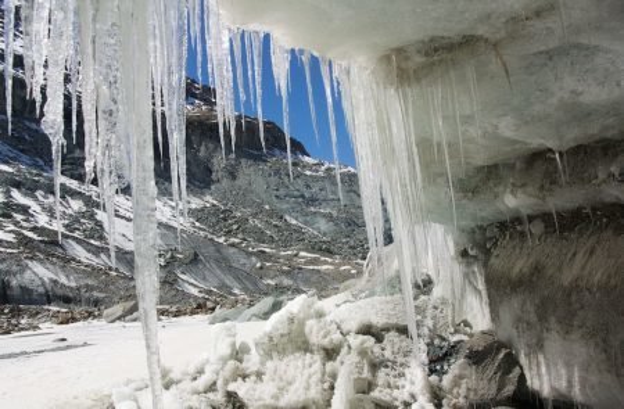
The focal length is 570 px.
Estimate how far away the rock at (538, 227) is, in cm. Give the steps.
Edge pixels: (537, 218), (537, 237)
Actual size: about 18.2 cm
Size in pixels = 237 - 218 = 19 px
Depth = focal length * actual size / size in pixels = 570 * 18.2 / 19 = 546.0 cm
